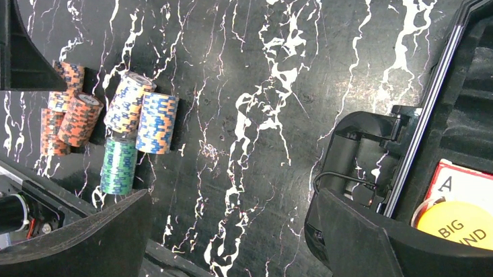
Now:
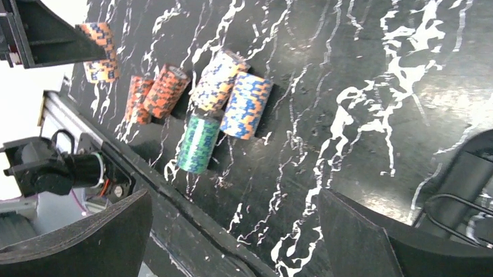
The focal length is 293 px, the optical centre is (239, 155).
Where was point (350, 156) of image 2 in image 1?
[254, 154]
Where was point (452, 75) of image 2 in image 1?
[318, 74]
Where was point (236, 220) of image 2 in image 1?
[168, 233]
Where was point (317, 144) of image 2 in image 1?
[226, 147]
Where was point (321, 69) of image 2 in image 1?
[218, 80]
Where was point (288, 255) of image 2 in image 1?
[219, 254]
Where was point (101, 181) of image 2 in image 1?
[26, 222]
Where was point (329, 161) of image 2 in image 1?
[239, 161]
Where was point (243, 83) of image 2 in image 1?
[149, 102]
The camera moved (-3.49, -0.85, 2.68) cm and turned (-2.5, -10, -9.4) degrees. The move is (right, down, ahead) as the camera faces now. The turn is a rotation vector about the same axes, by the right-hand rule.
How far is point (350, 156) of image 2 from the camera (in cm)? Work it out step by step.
Same point in image 1: (254, 154)
Lens distortion: small
With the camera's turn undone = (254, 154) rotated by (2.5, 10, 9.4) degrees = (307, 148)
Disparity in x = 307 - 350 = -43 px
Pixels from centre = 307 - 239 = 68 px
Depth = (focal length * move right - pixels from centre * move ahead) / disparity = (293 * (-3.49) - 68 * 2.68) / (-43) = (-1022.57 - 182.24) / (-43) = -1204.81 / (-43) = 28.0 cm
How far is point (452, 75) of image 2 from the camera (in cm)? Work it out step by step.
Same point in image 1: (318, 74)
Lens distortion: small
With the camera's turn undone = (318, 74) rotated by (2.5, 10, 9.4) degrees = (392, 73)
Disparity in x = 392 - 452 = -60 px
Pixels from centre = 392 - 239 = 153 px
Depth = (focal length * move right - pixels from centre * move ahead) / disparity = (293 * (-3.49) - 153 * 2.68) / (-60) = (-1022.57 - 410.04) / (-60) = -1432.61 / (-60) = 23.9 cm
